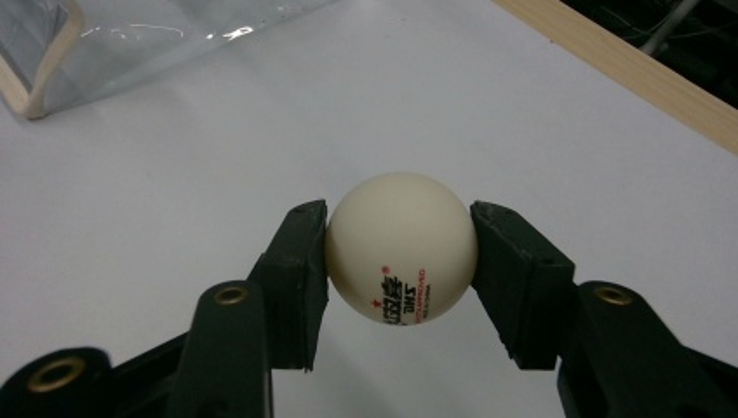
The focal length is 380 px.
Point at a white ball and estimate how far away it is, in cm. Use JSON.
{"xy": [401, 235], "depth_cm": 7.9}
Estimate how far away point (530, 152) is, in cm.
23.6
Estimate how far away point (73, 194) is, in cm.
19.0
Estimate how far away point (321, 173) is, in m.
0.212
